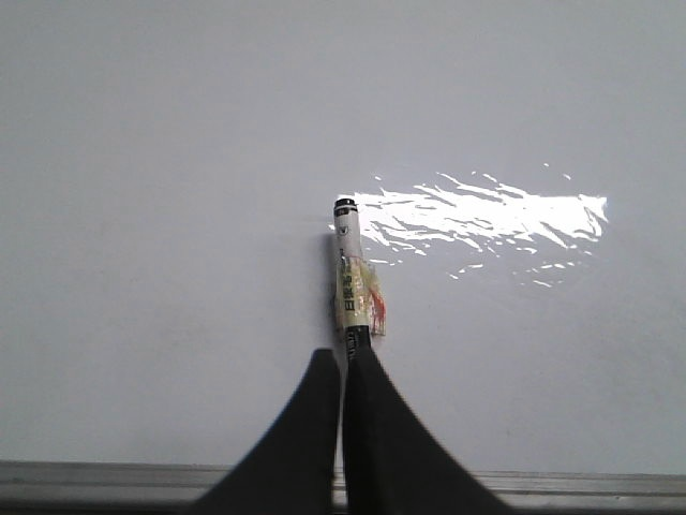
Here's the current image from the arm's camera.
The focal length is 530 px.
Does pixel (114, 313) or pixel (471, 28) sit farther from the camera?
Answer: Pixel (471, 28) is the farther one.
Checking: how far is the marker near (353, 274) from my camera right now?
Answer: The depth is 30.7cm.
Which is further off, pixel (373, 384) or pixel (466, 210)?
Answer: I'd go with pixel (466, 210).
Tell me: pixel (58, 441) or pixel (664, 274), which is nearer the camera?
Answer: Looks like pixel (58, 441).
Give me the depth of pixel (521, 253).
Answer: Close to 35.3cm.
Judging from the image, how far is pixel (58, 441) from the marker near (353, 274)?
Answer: Straight line: 18.0cm.
